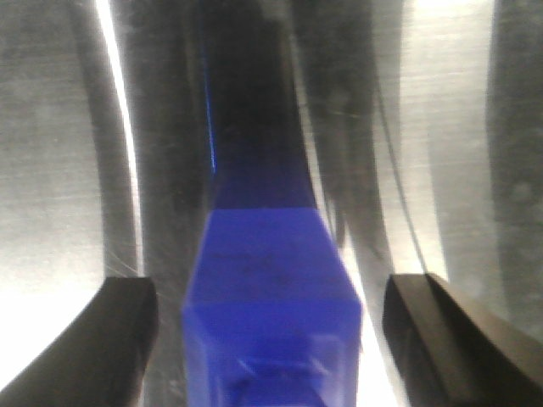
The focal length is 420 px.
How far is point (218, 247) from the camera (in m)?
0.135
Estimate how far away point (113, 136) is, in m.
0.161
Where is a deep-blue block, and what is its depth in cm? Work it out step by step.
Pixel: (272, 309)
Edge pixels: (183, 307), (360, 307)
Apparent size = 360 - 183 = 177 px
True size: about 4.4 cm
Depth = focal length * true size / apparent size = 420 * 4.4 / 177 = 10.4 cm
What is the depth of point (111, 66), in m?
0.155
